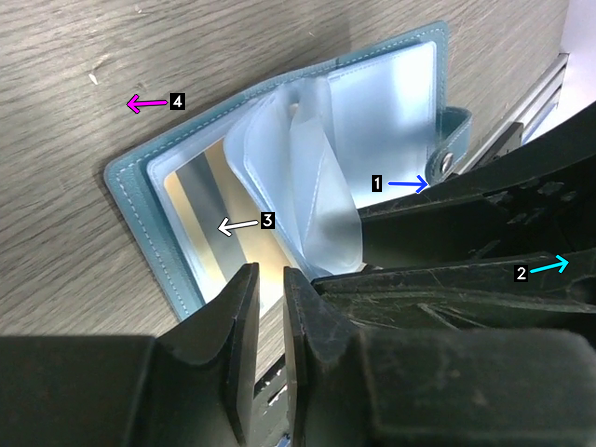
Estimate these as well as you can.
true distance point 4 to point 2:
13.7 cm
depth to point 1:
19.5 cm
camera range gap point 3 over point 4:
2.6 cm
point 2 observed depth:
11.6 cm
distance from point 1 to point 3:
10.2 cm
